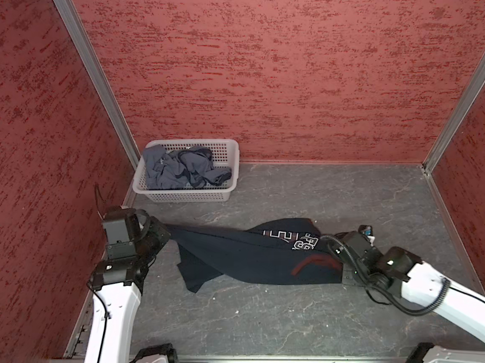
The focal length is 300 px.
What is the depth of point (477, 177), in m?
1.002
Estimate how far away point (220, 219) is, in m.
1.069
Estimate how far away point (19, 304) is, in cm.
67.9
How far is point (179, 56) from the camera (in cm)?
92.6
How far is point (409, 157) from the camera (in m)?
1.266
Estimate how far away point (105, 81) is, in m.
0.985
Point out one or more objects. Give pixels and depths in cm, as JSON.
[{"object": "white plastic laundry basket", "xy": [225, 153], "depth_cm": 120.4}, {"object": "grey-blue tank top in basket", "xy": [164, 167], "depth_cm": 110.8}]
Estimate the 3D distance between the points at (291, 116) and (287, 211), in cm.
34.3
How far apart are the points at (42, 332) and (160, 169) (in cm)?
57.9
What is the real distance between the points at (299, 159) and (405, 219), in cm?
46.6
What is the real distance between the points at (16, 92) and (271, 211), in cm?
76.1
